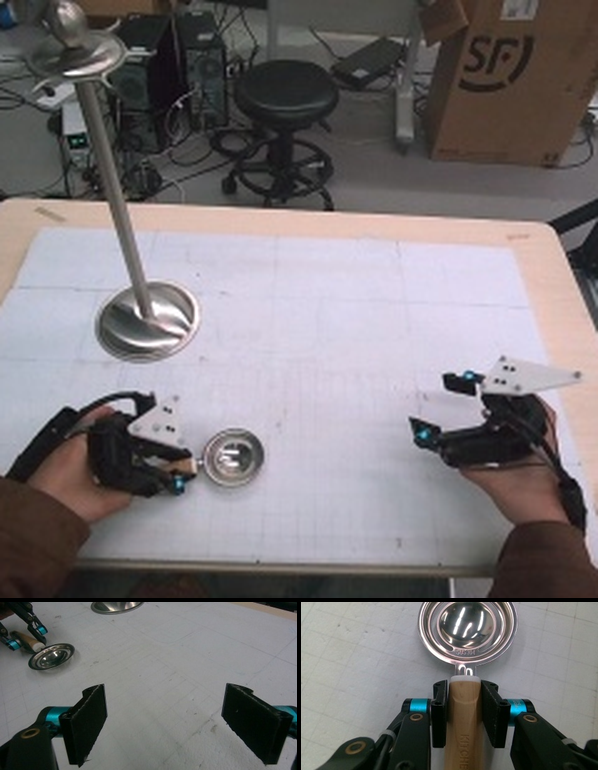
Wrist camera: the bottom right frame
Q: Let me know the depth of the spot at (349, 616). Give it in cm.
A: 13.2 centimeters
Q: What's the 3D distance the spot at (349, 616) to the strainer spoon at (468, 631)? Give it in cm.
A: 10.8 centimeters
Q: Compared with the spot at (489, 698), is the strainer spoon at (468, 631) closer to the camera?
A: No
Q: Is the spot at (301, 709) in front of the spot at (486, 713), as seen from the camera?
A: No
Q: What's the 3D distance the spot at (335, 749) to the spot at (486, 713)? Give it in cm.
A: 10.9 centimeters
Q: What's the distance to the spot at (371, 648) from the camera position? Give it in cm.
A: 12.5 centimeters
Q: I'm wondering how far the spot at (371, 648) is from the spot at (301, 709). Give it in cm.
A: 6.9 centimeters
